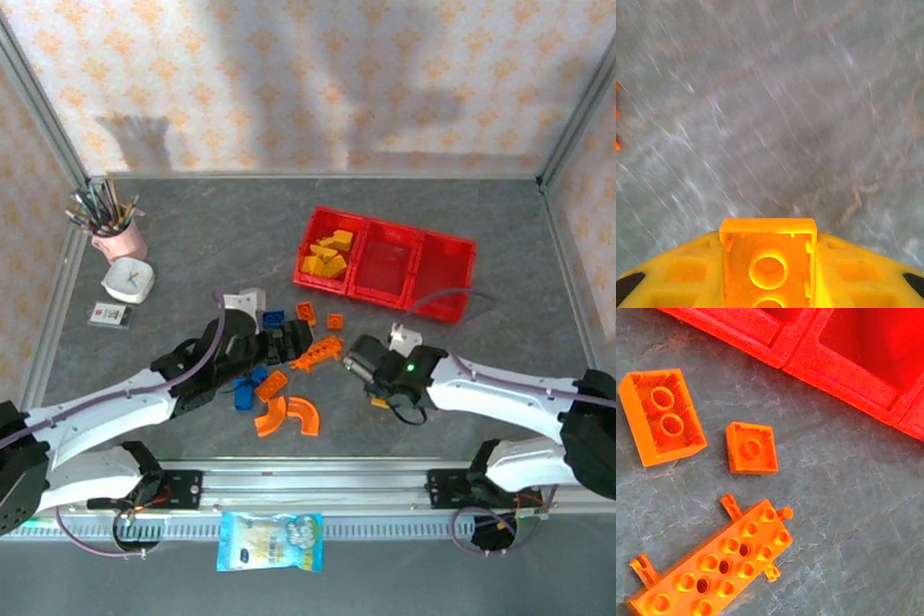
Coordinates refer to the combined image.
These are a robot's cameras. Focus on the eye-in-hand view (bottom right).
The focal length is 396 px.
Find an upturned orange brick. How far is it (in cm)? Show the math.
Position in the image: (661, 414)
Edges: (646, 372), (676, 458)
Apparent size = √((676 − 646)² + (458 − 372)²) = 91 px
Real size ≈ 5.0 cm
Depth = focal length × real size / apparent size = 396 × 5.0 / 91 = 21.8 cm
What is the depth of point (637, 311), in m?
0.248
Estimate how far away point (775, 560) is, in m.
0.255
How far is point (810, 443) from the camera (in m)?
0.308
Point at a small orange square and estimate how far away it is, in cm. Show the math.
Position in the image: (753, 447)
Edges: (749, 423), (754, 474)
Apparent size = √((754 − 749)² + (474 − 423)²) = 51 px
Real size ≈ 3.4 cm
Depth = focal length × real size / apparent size = 396 × 3.4 / 51 = 26.4 cm
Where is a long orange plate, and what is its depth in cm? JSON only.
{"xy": [711, 580], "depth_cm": 20.4}
